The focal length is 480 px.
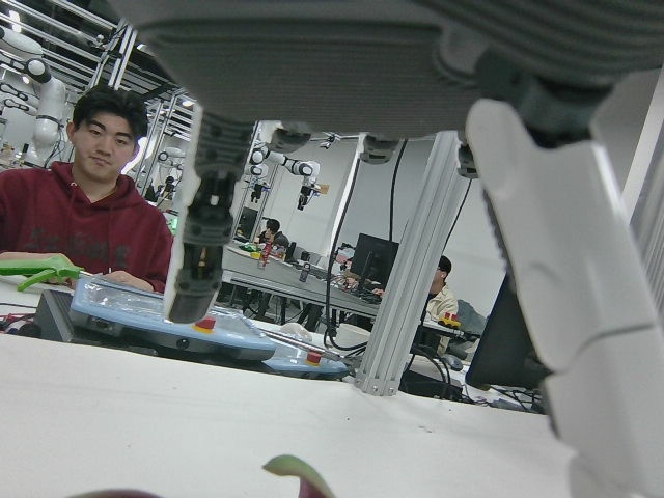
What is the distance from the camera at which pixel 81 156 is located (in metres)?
1.344

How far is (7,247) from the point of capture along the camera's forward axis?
1.245 meters

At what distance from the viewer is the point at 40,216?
128.5 cm

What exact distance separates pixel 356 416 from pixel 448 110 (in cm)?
55.6

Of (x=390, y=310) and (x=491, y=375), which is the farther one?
(x=491, y=375)

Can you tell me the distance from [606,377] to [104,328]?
2.179 ft

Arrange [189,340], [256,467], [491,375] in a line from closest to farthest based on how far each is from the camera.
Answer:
[256,467]
[189,340]
[491,375]

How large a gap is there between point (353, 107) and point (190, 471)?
0.345m

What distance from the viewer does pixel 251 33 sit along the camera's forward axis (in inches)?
3.25

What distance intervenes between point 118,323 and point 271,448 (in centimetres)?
31.1

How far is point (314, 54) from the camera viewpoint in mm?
86

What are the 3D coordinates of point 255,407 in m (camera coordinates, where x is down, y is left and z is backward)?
(0.175, 0.085, -0.524)

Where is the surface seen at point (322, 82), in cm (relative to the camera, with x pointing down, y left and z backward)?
(-3.2, 0.2, -9.3)

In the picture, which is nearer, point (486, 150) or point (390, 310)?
point (486, 150)

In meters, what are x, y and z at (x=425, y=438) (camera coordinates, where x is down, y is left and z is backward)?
(0.243, -0.117, -0.609)

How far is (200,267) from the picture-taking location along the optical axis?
0.443ft

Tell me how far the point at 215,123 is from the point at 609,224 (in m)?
0.086

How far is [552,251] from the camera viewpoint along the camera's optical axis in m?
0.078

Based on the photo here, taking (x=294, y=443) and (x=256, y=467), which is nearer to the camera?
(x=256, y=467)

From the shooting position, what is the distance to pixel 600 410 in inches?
2.91

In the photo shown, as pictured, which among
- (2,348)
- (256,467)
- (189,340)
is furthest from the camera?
(189,340)

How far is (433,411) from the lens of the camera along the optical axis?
744 millimetres
